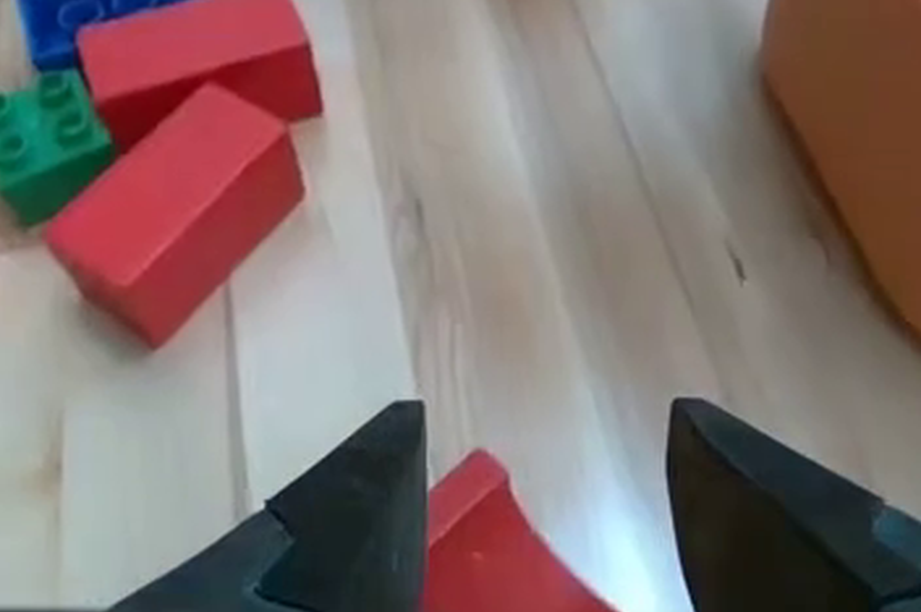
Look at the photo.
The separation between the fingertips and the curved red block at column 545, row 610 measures 9 centimeters.
